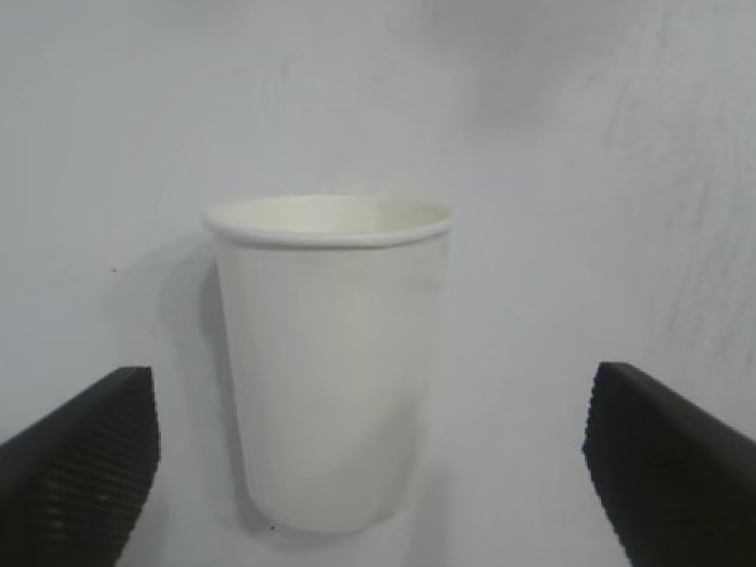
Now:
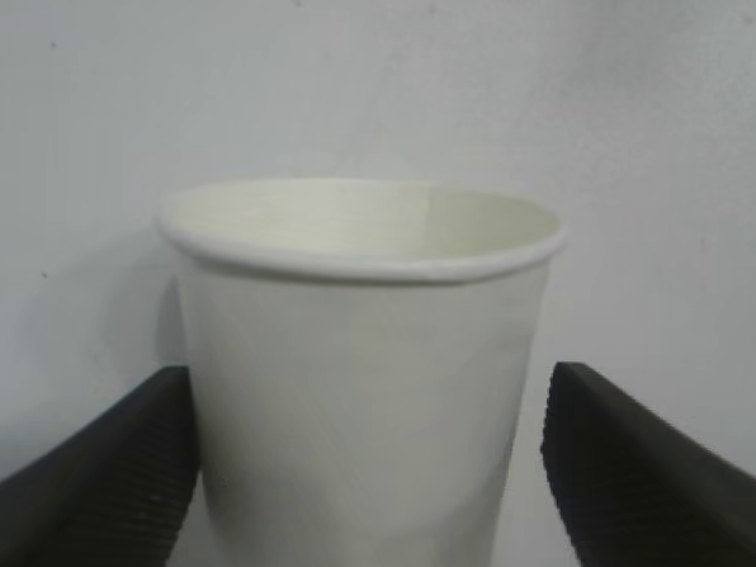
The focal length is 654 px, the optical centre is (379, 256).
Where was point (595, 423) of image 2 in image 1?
on the gripper
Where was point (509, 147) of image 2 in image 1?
[454, 168]
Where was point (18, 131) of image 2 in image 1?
[87, 168]
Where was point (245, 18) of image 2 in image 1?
[251, 79]
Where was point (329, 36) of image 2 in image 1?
[314, 89]
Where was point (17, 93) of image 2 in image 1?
[86, 140]
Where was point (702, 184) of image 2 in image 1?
[601, 191]
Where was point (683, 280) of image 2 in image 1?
[591, 265]
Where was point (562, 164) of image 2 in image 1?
[495, 179]
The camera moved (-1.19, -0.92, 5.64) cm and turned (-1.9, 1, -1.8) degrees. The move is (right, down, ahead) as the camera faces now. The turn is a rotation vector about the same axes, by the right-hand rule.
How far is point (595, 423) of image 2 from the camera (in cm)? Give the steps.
In image 1: it moves with the camera, so can't triangulate
Depth: about 10.1 cm
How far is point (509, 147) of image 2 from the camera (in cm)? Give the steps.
In image 1: (454, 168)
Lens distortion: small
Corrected for the turn = (454, 168) rotated by (1.9, -1, 1.8) degrees = (446, 148)
Disparity in x = 446 - 509 = -63 px
Pixels from centre = 446 - 379 = 67 px
Depth = (focal length * move right - pixels from centre * move ahead) / disparity = (654 * (-1.19) - 67 * 5.64) / (-63) = (-778.26 - 377.88) / (-63) = -1156.14 / (-63) = 18.4 cm
